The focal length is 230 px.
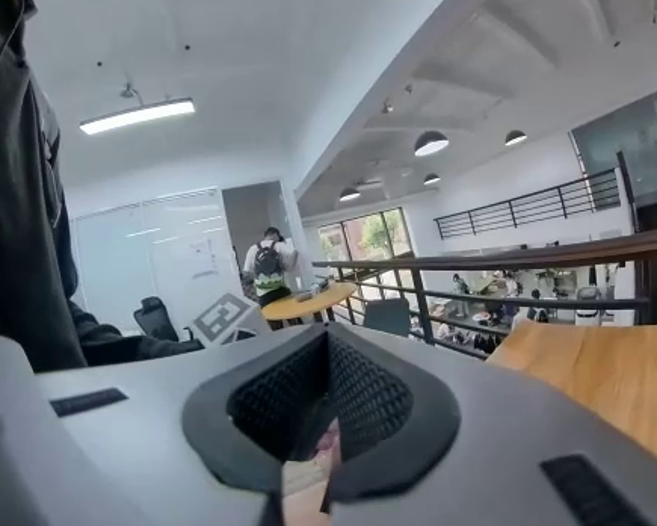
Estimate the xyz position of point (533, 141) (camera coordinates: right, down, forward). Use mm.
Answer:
(5215, -2789, 4040)

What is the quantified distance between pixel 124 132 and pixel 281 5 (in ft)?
9.039

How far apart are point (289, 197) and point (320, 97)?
161.2 centimetres

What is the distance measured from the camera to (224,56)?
6.218 feet

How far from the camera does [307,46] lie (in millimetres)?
1769

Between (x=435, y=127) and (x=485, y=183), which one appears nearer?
(x=435, y=127)

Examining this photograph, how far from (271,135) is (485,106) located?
16.865 feet

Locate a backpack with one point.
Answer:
(269, 263)

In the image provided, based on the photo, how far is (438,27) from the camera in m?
0.703

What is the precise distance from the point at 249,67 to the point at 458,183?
22.122 ft

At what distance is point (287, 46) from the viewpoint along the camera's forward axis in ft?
6.499

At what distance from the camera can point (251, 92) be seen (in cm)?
263.3

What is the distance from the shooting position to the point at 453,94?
3562mm

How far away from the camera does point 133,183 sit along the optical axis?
98.75 inches

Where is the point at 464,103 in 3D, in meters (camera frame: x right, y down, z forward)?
(3.135, -3.474, 3.918)

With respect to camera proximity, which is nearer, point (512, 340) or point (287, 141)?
point (512, 340)

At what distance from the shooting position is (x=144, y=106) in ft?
4.837

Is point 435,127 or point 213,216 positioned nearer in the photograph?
point 213,216
